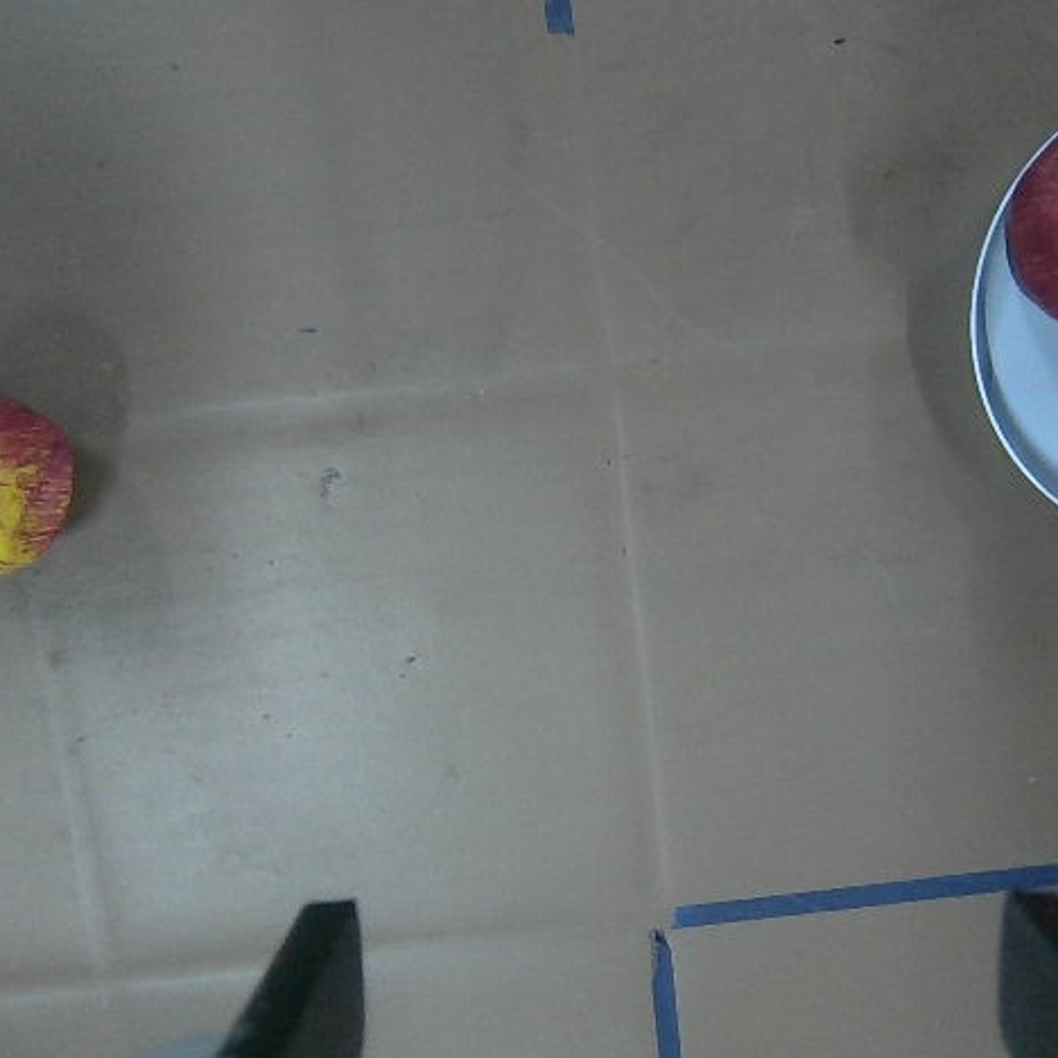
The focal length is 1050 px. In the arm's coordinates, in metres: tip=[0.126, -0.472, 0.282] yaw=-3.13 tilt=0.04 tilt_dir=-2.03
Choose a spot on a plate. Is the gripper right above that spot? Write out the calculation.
Plate: pixel (1036, 367)
Where the gripper would land: (620, 636)
Gap right in the picture ≈ 0.168 m
Gap up in the picture ≈ 0.108 m
Picture right, in the arm's axes = (cos(yaw), sin(yaw)) = (cos(-3.13), sin(-3.13)) = (-1.000, -0.012)
Picture up, in the arm's axes = (-sin(yaw), cos(yaw)) = (0.012, -1.000)
Move = gap right × picture right + gap up × picture up = 0.168 × (-1.000, -0.012) + 0.108 × (0.012, -1.000) = (-0.167, -0.110) m
Goal = tip + move = (0.126, -0.472) + (-0.167, -0.110) = (-0.041, -0.582) m
Length of the move = √((-0.167)² + (-0.110)²) = 0.200 m
Lined up (within 0.02 m)? 0.200 ≥ 0.02, so no
